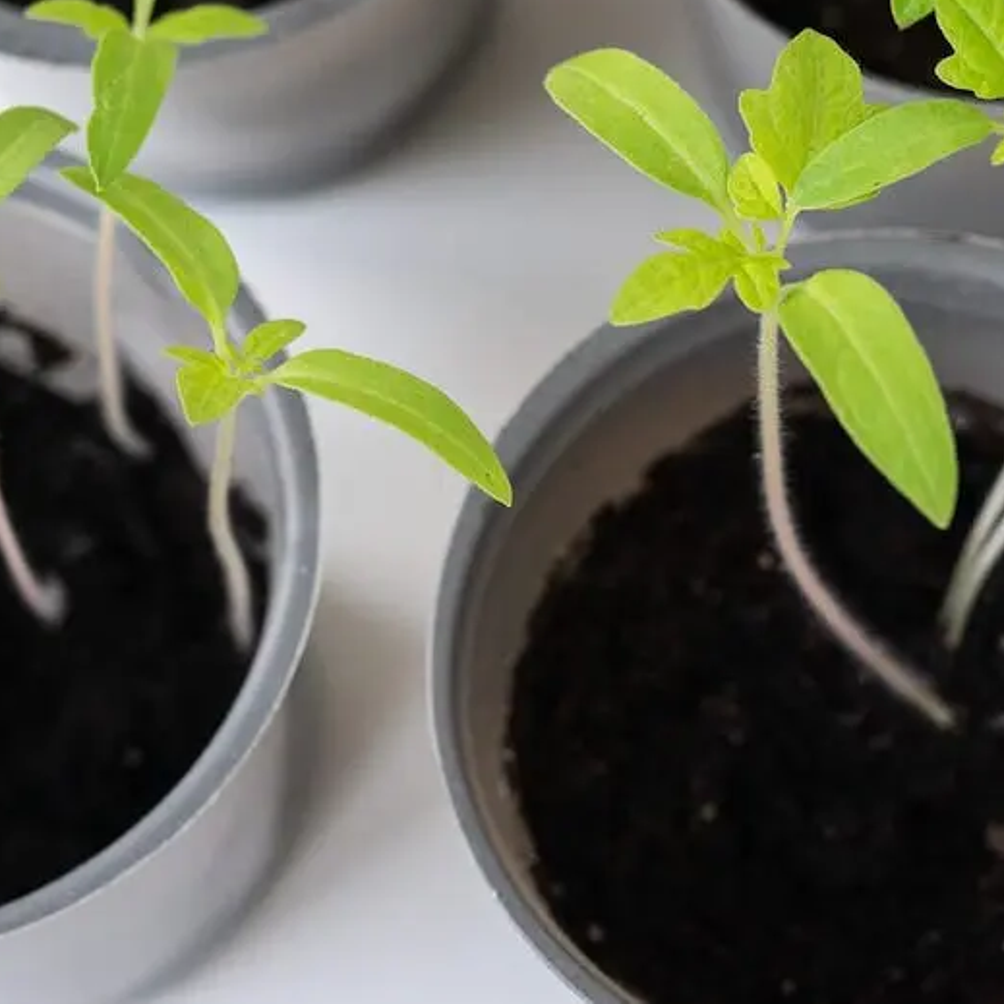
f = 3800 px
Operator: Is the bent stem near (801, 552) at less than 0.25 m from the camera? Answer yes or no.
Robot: No.
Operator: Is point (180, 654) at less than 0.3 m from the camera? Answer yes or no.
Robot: No.
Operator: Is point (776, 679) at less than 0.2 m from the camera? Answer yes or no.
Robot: No.
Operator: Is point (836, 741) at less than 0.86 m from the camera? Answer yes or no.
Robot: Yes.
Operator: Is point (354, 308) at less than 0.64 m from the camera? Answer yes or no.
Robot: Yes.
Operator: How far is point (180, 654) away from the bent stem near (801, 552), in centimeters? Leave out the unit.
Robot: 7.0
